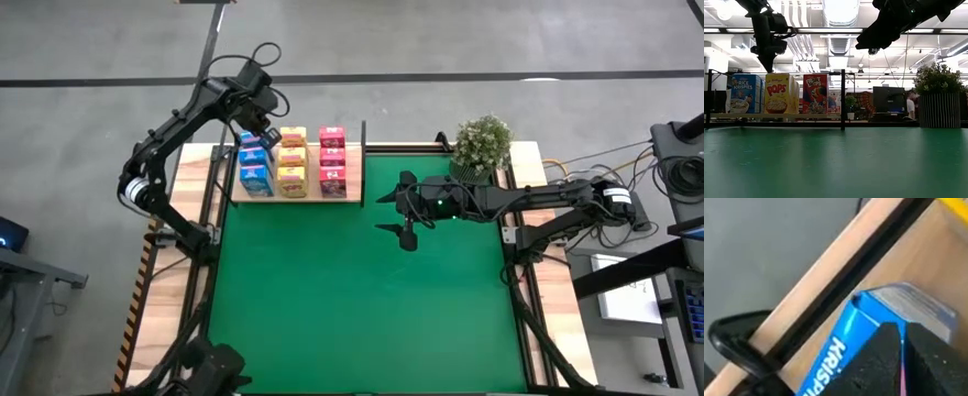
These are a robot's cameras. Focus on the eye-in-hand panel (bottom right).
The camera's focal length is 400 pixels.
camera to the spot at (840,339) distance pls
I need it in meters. The camera is 0.152 meters from the spot at (840,339).
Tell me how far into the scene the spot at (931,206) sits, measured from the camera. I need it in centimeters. 25.1 centimeters, roughly.
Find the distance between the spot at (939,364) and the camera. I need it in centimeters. I'd say 7.9 centimeters.
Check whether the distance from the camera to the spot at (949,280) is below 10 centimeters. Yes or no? No.
